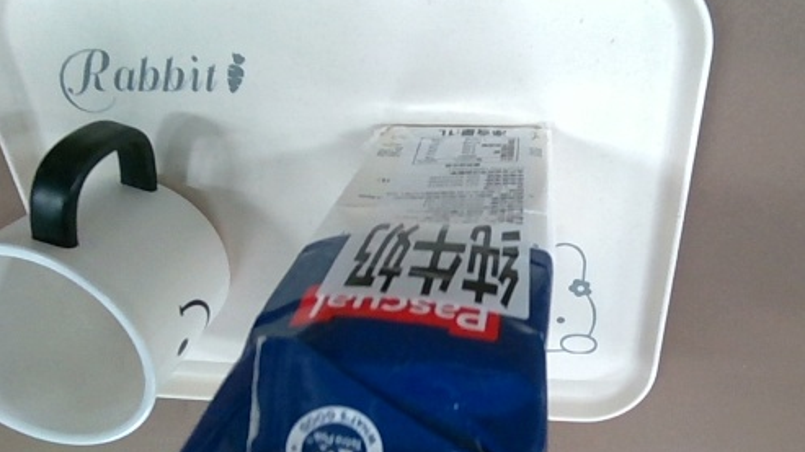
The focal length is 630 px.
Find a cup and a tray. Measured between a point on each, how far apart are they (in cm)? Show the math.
Cup: pixel (67, 332), depth ≈ 28.0 cm
Tray: pixel (260, 70), depth ≈ 26.5 cm
Difference in the image plane ≈ 14.4 cm
Depth difference = 28.0 − 26.5 = 1.5 cm
Distance = √(difference in the image plane² + depth difference²) = √(14.4² + 1.5²) = 14.5 cm
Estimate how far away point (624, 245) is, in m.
0.290
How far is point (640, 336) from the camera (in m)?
0.314
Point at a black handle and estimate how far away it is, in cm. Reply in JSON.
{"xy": [61, 177], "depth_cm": 22.0}
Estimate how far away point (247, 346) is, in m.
0.131
